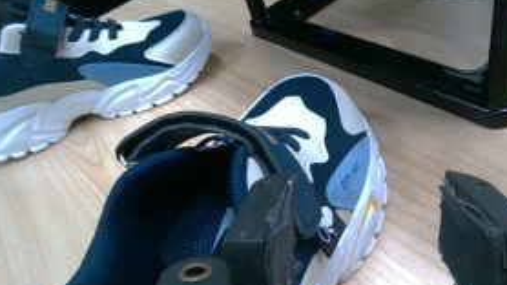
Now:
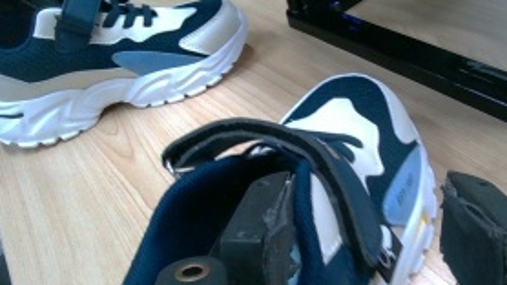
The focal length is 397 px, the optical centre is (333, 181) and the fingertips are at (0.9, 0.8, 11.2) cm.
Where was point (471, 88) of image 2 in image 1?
[420, 84]
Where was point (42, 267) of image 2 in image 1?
[12, 274]
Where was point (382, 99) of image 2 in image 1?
[331, 95]
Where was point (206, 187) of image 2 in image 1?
[156, 176]
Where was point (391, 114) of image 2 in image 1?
[339, 108]
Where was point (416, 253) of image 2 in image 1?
[366, 235]
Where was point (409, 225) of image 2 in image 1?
[357, 209]
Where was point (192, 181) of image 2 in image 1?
[142, 170]
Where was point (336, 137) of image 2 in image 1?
[285, 131]
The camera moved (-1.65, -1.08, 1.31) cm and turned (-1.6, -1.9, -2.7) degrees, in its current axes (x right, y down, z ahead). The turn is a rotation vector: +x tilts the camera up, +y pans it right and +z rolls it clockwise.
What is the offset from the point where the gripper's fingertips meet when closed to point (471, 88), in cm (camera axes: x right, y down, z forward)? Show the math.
Same point in image 1: (420, 84)
Lens distortion: small
Without the rotation = (420, 84) rotated by (1.6, 1.9, 2.7) degrees = (439, 76)
Shift in x = 439 - 471 = -32 px
Pixels from centre = 439 - 333 = 106 px
Depth = (focal length * move right - pixels from centre * move ahead) / shift = (397 * (-1.65) - 106 * 1.31) / (-32) = (-655.05 - 138.86) / (-32) = -793.91 / (-32) = 24.8 cm
Right of the camera = (x - centre x) * depth / focal length = (471 - 333) * 24.8 / 397 = 8.6 cm
Down from the camera = (y - centre y) * depth / focal length = (88 - 181) * 24.8 / 397 = -5.8 cm
From the fingertips = (right, down, depth) - fingertips = (8.6, -5.8, 24.8) - (0.9, 0.8, 11.2) = (7.7, -6.6, 13.6) cm
Is that point where the fingertips would close? no
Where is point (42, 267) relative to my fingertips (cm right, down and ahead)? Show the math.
Same point in image 1: (12, 274)
Lens distortion: small
Without the rotation = (12, 274) rotated by (1.6, 1.9, 2.7) degrees = (31, 246)
Shift in y = 246 - 267 = -21 px
Pixels from centre = 246 - 181 = 65 px
Depth = (focal length * move down - pixels from centre * move ahead) / shift = (397 * (-1.08) - 65 * 1.31) / (-21) = (-428.76 - 85.15) / (-21) = -513.91 / (-21) = 24.5 cm
Right of the camera ≈ -18.2 cm
Down from the camera ≈ 5.4 cm
From the fingertips = (right, down, depth) - fingertips = (-18.2, 5.4, 24.5) - (0.9, 0.8, 11.2) = (-19.1, 4.6, 13.3) cm
Is that point where the fingertips would close? no
